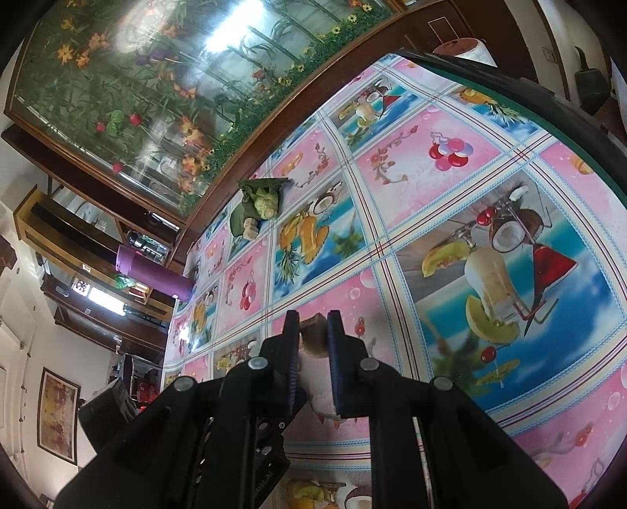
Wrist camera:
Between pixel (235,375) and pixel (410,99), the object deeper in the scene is pixel (410,99).
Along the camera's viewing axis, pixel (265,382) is 72 mm out.
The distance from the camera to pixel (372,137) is 266 mm.
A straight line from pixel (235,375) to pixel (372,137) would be 291 mm long.
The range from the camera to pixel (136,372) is 2994 mm.
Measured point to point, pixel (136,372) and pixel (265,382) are 4595 mm apart.
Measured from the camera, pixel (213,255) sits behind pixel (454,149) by 356 mm.
